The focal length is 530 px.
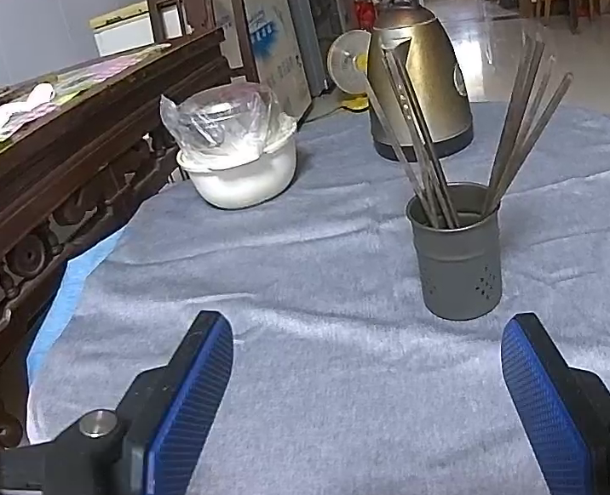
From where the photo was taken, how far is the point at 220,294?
0.57 metres

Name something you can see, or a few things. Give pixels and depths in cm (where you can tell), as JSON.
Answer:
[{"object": "grey tablecloth", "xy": [354, 347], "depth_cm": 45.8}, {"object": "brass kettle", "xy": [420, 83]}, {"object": "dark grey perforated holder", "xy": [457, 253], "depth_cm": 40.9}, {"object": "dark wooden sideboard", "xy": [14, 211], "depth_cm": 61.4}]

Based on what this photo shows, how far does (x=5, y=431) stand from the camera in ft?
1.90

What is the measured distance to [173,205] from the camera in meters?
0.80

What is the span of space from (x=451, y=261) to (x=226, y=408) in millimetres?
226

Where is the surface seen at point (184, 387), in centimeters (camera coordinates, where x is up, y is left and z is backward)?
(-2.7, 2.3, -9.6)

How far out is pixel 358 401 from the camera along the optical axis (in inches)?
15.98

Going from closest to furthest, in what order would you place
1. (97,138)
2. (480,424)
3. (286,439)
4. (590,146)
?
(480,424) → (286,439) → (590,146) → (97,138)

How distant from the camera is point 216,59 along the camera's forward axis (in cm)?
111.2

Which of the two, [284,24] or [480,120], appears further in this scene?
[284,24]

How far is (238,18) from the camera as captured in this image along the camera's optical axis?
5.553ft

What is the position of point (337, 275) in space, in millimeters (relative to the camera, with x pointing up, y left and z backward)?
(-30, -34, -555)

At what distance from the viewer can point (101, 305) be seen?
23.68 inches

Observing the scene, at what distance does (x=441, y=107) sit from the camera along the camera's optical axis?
0.70 meters

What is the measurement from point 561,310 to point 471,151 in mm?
362

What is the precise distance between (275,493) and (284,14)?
266.7 cm

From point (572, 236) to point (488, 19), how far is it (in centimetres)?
430.9

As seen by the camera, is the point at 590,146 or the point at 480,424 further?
the point at 590,146
